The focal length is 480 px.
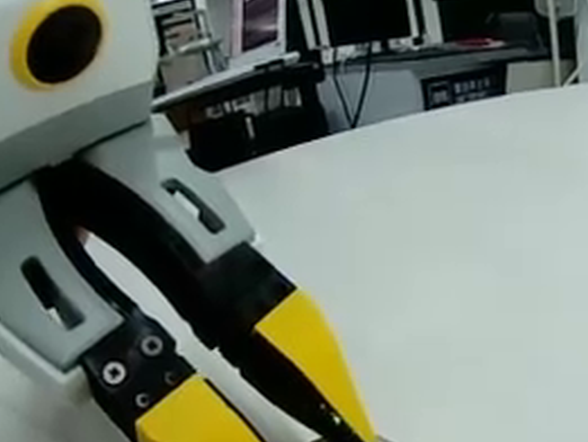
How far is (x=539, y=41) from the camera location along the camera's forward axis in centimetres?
211.9

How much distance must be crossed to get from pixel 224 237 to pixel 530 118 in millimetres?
550

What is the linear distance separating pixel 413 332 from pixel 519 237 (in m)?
0.111

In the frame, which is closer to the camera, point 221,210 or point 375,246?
point 221,210

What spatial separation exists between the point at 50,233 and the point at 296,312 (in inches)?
2.86

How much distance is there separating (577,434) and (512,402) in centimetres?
2.8

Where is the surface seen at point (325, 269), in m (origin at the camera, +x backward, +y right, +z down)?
(-0.280, 0.019, 0.028)

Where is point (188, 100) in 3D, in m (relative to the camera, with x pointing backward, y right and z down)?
(-0.680, -0.155, -0.181)

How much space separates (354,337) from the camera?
210 millimetres

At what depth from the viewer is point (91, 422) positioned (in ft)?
0.631

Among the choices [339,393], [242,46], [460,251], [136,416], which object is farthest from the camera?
[242,46]

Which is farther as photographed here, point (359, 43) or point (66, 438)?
point (359, 43)

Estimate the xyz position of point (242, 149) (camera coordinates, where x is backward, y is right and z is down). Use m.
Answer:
(-3.351, -0.365, -0.508)

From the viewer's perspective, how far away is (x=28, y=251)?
0.113 m

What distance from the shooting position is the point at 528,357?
168 millimetres

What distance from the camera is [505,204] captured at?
1.042 ft

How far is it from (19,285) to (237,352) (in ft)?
0.214

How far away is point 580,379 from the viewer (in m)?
0.149

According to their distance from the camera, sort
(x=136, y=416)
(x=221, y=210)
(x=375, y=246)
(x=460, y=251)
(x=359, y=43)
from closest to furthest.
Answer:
(x=136, y=416)
(x=221, y=210)
(x=460, y=251)
(x=375, y=246)
(x=359, y=43)

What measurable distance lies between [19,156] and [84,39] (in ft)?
0.109

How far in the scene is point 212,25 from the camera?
14.620ft

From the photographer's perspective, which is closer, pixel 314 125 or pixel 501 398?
pixel 501 398

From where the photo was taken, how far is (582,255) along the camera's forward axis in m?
0.231
